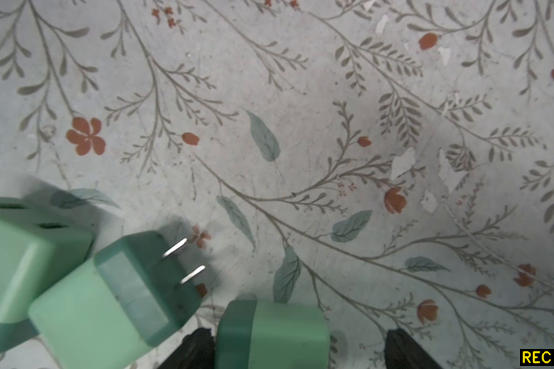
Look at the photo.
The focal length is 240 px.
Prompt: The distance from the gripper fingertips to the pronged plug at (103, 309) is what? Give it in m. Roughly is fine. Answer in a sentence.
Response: The separation between the fingertips and the pronged plug at (103, 309) measures 0.08 m.

